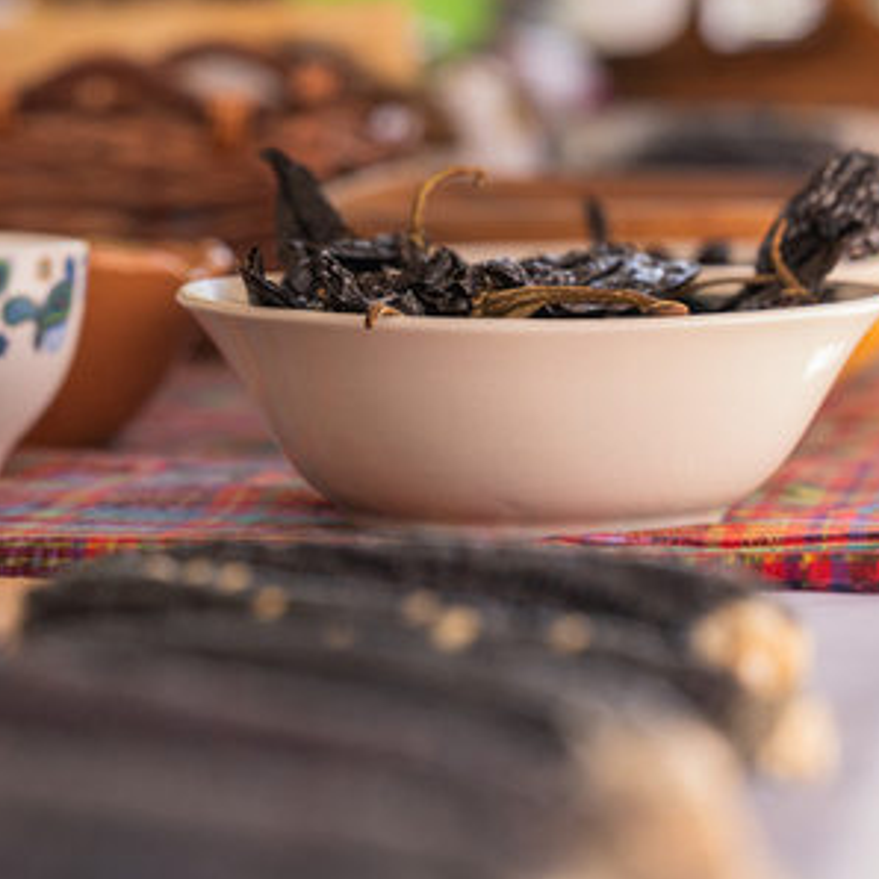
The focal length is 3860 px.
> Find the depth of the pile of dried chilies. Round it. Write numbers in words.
one hundred twenty centimetres
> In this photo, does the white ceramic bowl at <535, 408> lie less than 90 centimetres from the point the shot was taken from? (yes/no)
no
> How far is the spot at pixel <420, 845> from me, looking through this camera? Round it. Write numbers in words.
eighty-four centimetres
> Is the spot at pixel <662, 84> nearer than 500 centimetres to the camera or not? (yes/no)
yes
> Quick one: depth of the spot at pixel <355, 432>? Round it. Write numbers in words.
one hundred seventeen centimetres
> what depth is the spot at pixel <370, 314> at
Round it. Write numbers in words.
one hundred fourteen centimetres
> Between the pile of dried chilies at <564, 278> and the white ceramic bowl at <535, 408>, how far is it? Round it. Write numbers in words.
seven centimetres
